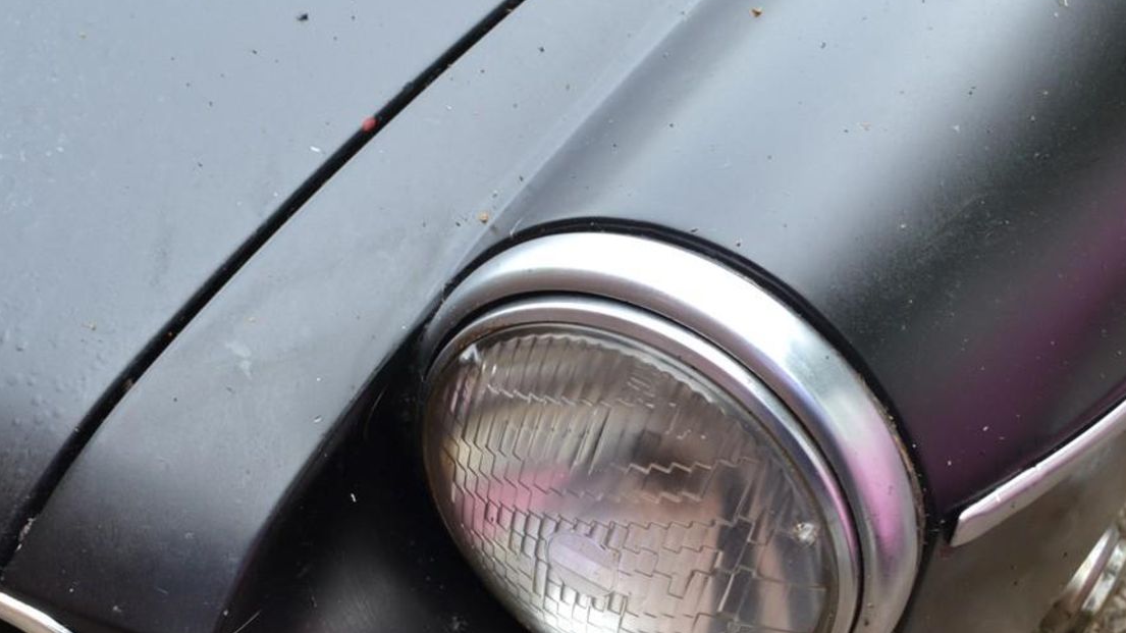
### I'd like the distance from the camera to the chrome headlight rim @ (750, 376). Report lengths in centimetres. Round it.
About 78 centimetres.

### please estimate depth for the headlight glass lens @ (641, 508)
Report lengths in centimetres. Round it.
Its depth is about 81 centimetres.

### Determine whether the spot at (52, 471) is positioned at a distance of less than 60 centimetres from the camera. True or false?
False.

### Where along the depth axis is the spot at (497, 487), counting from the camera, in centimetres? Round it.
Around 84 centimetres.

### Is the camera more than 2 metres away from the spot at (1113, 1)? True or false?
False.

